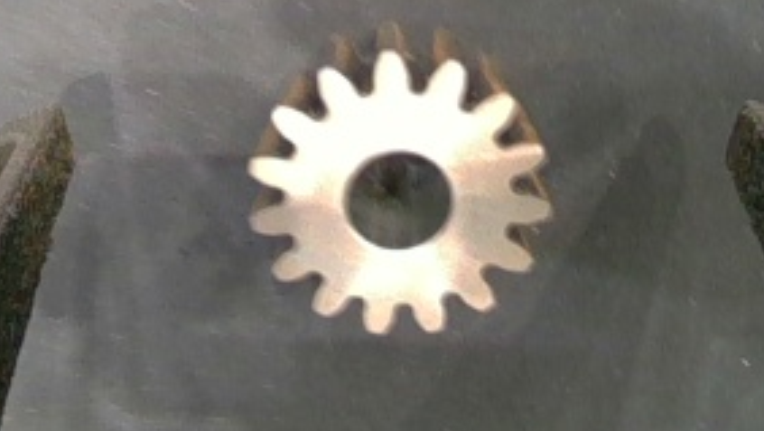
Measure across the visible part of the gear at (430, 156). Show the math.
True span ≈ 3.5 cm
Opposite edges: (319, 276), (497, 86)
Apparent span = √((497 - 319)² + (276 - 86)²) = 260 px
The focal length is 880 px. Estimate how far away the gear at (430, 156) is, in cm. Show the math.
Depth = focal length · true span / apparent span = 880 · 3.5 / 260 = 11.8 cm
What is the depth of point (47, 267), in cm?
15.8
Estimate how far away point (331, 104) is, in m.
0.11
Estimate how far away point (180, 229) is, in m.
0.15
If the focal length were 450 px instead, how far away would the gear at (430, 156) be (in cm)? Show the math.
Depth = focal length · true span / apparent span = 450 · 3.5 / 260 = 6.1 cm
